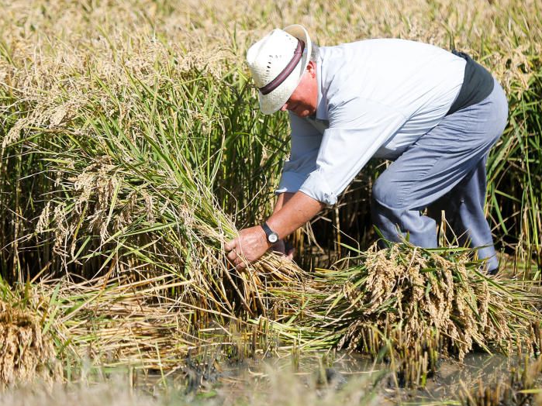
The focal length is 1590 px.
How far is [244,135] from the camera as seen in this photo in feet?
26.6

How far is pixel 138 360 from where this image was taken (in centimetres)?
677

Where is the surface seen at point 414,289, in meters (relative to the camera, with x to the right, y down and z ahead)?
(0.60, 0.36, 6.71)

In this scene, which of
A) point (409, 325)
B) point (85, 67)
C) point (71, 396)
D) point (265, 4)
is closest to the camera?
point (71, 396)

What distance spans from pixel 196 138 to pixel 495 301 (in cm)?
175

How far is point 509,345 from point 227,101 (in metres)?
2.08

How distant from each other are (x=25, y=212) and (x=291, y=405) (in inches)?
156

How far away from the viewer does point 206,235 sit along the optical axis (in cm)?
720

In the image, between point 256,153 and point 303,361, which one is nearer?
point 303,361

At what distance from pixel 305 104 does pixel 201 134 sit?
0.89m

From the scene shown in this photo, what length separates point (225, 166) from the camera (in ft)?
26.4

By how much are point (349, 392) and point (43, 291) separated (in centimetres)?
200

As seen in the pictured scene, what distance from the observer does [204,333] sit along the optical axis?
740 centimetres

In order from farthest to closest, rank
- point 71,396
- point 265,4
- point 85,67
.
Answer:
point 265,4 > point 85,67 > point 71,396

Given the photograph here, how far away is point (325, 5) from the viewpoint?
12195mm

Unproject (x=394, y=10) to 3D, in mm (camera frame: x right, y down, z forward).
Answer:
(850, -1328, 10966)

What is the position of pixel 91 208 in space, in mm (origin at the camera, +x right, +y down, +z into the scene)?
(-852, 24, 7525)

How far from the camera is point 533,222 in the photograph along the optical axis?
8.51m

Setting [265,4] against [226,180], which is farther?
[265,4]

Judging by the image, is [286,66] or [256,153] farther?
[256,153]

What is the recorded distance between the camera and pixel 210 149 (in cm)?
790

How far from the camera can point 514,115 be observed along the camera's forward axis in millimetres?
8617

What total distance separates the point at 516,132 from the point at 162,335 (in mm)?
2365
